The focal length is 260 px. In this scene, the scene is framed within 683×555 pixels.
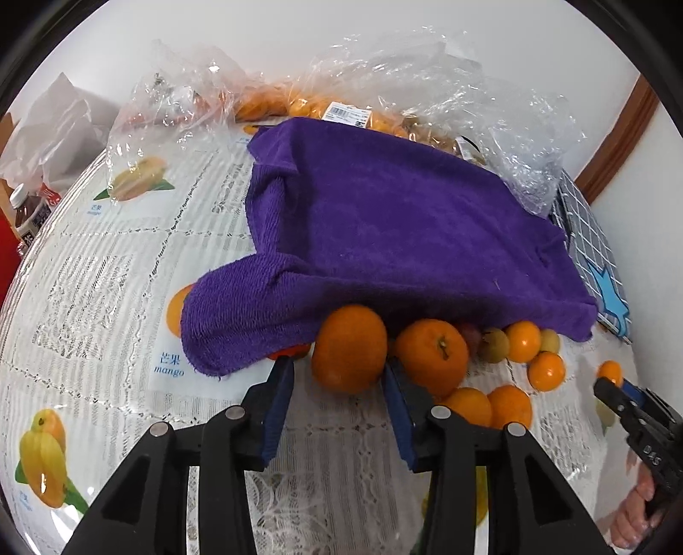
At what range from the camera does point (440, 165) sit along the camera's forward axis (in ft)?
0.867

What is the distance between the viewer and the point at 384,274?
0.172 m

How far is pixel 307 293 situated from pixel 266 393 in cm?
4.5

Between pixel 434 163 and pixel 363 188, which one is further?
pixel 434 163

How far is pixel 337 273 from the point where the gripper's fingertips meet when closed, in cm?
5.8

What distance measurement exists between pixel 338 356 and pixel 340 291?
2.9 cm

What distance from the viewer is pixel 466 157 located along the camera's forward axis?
0.992 ft

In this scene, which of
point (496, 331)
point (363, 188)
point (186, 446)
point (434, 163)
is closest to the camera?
point (186, 446)

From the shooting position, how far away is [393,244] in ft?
0.622

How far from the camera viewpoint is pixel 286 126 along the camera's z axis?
0.203 metres

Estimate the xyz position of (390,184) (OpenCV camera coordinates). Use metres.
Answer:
(0.052, -0.110, 0.238)

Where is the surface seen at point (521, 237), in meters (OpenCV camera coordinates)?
(0.229, -0.074, 0.261)

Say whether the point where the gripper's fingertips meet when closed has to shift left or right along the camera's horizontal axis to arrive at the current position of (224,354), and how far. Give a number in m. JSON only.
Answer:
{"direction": "left", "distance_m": 0.052}

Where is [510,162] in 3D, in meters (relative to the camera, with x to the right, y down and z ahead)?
(0.248, -0.192, 0.277)

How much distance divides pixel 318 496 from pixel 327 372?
6.3cm

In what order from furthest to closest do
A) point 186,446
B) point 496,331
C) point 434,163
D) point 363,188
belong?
1. point 434,163
2. point 363,188
3. point 496,331
4. point 186,446

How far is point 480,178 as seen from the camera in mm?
275

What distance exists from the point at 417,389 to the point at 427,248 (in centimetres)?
13.7

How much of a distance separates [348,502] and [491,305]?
135 millimetres

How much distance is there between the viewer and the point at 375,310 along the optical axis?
12.7 centimetres

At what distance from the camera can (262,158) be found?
20.5 centimetres

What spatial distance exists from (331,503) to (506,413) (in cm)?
10.2

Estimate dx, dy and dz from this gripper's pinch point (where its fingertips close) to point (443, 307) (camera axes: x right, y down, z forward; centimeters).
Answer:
(5.8, -2.9, 0.3)

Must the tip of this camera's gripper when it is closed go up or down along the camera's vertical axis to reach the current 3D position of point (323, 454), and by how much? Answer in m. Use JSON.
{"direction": "down", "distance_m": 0.040}

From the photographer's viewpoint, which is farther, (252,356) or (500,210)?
(500,210)

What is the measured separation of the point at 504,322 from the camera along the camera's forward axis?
0.504ft

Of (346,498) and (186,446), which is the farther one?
(346,498)
